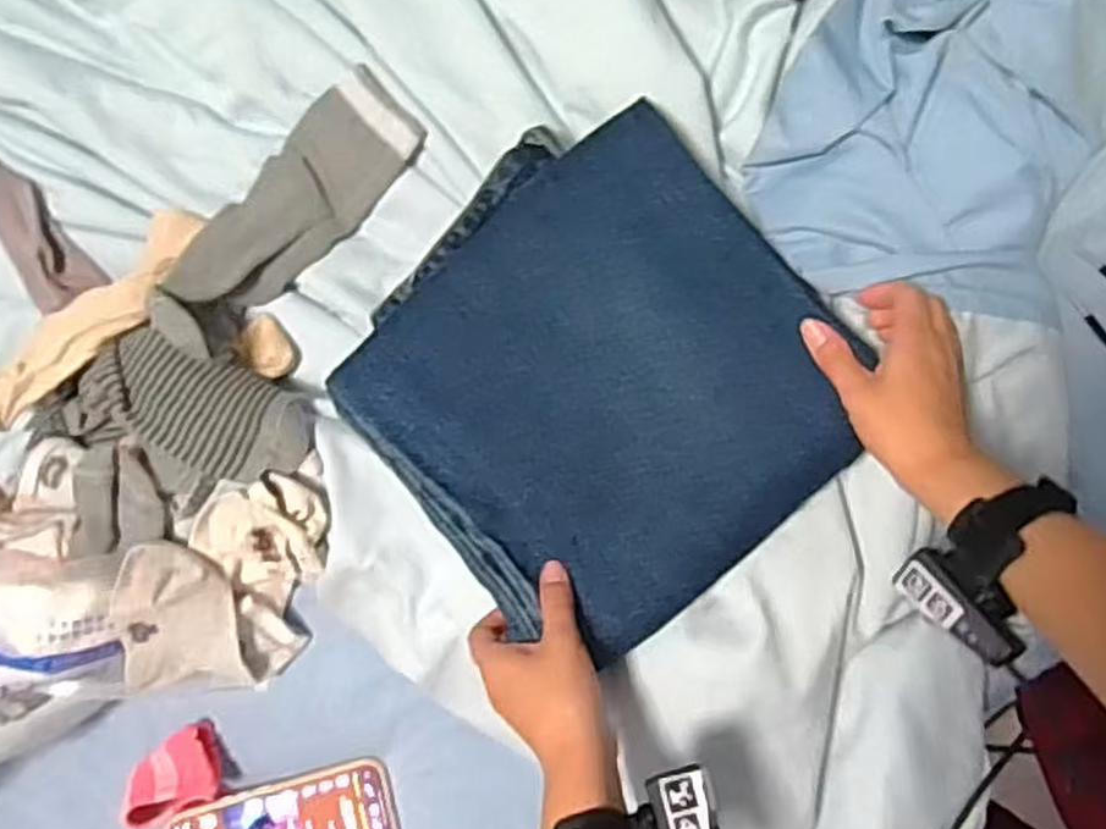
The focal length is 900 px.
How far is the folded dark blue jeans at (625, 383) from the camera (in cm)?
56.2
